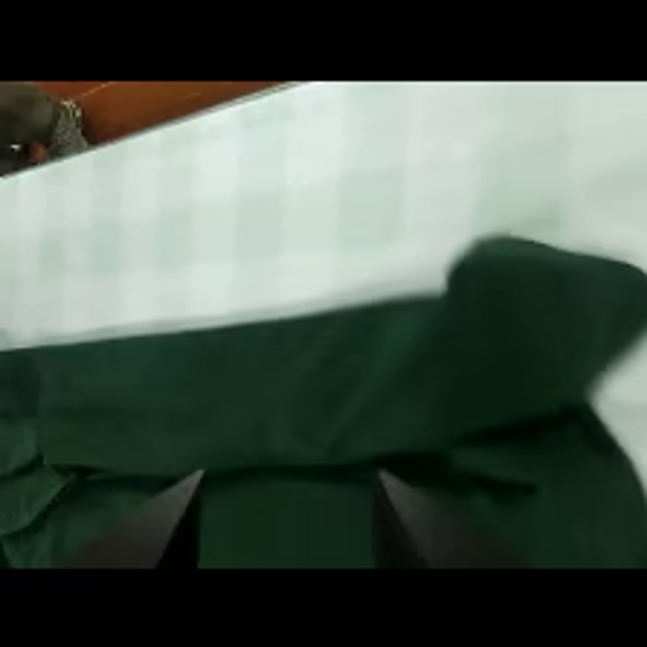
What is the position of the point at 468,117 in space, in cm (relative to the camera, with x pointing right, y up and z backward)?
(6.6, 9.4, -31.5)

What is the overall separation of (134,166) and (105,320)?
0.371 ft

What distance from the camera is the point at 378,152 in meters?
0.344

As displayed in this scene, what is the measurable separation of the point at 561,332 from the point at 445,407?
6.0 centimetres

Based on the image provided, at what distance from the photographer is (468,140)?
31.3 cm

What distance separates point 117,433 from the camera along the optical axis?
42.2 centimetres

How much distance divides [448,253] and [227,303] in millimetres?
148

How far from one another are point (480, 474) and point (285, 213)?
0.178 m

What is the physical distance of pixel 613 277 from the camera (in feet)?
0.878

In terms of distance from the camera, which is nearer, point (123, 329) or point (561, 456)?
point (561, 456)

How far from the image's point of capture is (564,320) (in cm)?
27.6

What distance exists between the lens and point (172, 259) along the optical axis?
0.440 metres

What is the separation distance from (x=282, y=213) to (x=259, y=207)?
2.0 cm

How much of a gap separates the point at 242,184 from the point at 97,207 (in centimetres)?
15.7

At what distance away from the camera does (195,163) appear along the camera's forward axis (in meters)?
0.434

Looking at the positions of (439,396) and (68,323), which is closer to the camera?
(439,396)

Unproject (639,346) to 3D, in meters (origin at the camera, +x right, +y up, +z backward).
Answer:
(0.121, -0.009, -0.264)

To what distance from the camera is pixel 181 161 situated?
0.443m

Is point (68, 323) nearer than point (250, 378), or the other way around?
point (250, 378)

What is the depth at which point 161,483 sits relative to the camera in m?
0.397

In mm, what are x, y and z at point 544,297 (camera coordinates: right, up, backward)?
(90, 10, -280)
